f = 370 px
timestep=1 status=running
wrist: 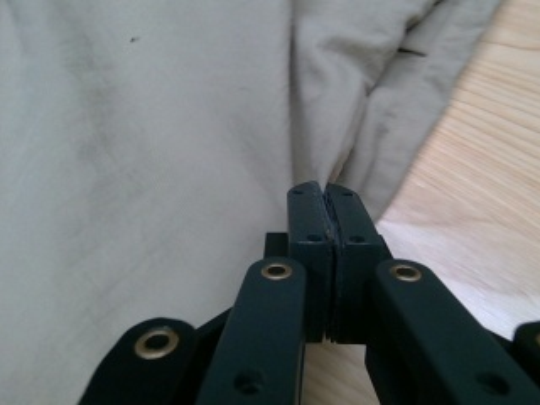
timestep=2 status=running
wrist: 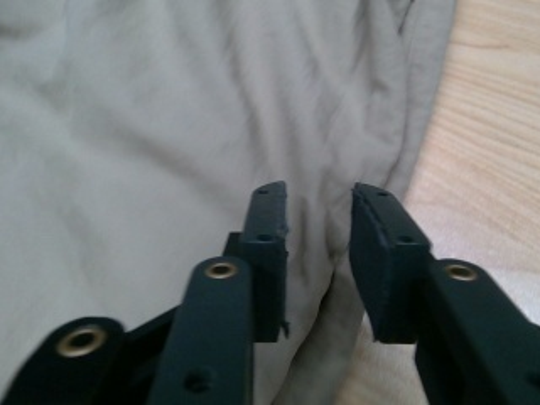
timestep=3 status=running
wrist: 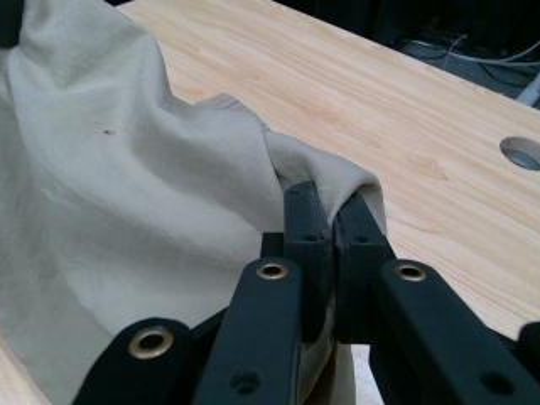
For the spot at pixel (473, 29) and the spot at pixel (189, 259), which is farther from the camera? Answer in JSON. {"answer": "spot at pixel (473, 29)"}
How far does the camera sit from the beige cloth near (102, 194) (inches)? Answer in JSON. {"answer_in": 5.0}
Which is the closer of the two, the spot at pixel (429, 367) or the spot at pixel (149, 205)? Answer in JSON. {"answer": "spot at pixel (429, 367)"}
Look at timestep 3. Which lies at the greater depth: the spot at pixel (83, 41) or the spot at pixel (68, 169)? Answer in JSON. {"answer": "spot at pixel (83, 41)"}
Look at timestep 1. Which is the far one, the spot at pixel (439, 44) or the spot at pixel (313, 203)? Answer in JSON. {"answer": "spot at pixel (439, 44)"}
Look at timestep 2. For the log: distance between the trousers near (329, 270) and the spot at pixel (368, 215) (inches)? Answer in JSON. {"answer_in": 0.9}
